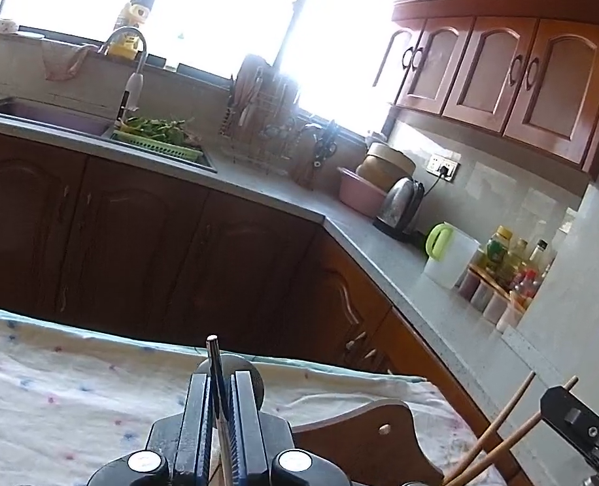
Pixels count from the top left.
<question>How do the point at x=44, y=481 and the point at x=191, y=19 compare, which is closer to the camera?</question>
<answer>the point at x=44, y=481</answer>
<question>At what distance from the camera does the point at x=168, y=17 appear? (Unit: m)</question>
<answer>1.511 m</answer>
<question>Give the depth of the point at x=108, y=130 relative to the camera. (Unit: m)</question>
<answer>1.190 m</answer>
<question>is the point at x=0, y=217 closer than 1.7 m to the camera
Answer yes or no.</question>
<answer>yes</answer>
<question>Compared with the point at x=14, y=461, is the point at x=2, y=4 closer to the camera? Answer yes or no.</question>
<answer>no</answer>
<question>How much distance lies between the point at x=108, y=130 and the point at x=44, y=481, point to point? (Unit: m)</question>
<answer>1.209 m</answer>
<question>If you measured straight from the point at x=168, y=17 to the point at x=14, y=461 with a ruler, what would you get? (Unit: m)</question>
<answer>1.778 m</answer>
<question>What distance separates the point at x=0, y=217 from the point at x=2, y=4? (Unit: m)</question>
<answer>1.149 m</answer>
